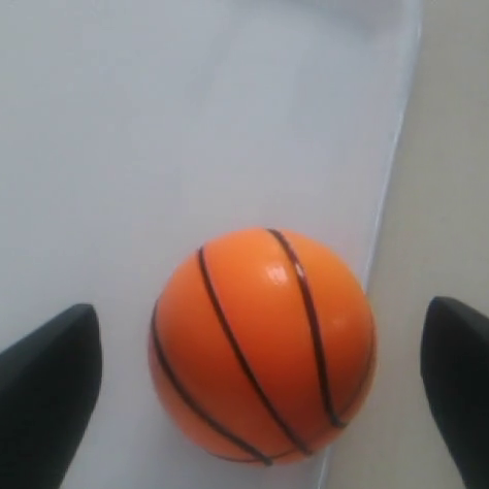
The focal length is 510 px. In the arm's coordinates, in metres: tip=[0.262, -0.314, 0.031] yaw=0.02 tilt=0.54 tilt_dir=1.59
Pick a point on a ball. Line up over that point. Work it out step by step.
Ball: at (261, 346)
Going straight down, the gripper lands at: (269, 360)
Offset right in the picture: about -0.002 m
Offset up in the picture: about 0.004 m
Picture right, in the arm's axes = (cos(yaw), sin(yaw)) = (cos(0.02), sin(0.02)) = (1.000, 0.020)
Picture up, in the arm's axes = (-sin(yaw), cos(yaw)) = (-0.020, 1.000)
Move = offset right * picture right + offset up * picture up = -0.002 * (1.000, 0.020) + 0.004 * (-0.020, 1.000) = (-0.002, 0.004) m
New position = tip + move = (0.262, -0.314) + (-0.002, 0.004) = (0.260, -0.310) m
Length of the move = sqrt((-0.002)^2 + 0.004^2) = 0.004 m
Lined up already (within 0.02 m)? 0.004 < 0.02, so yes
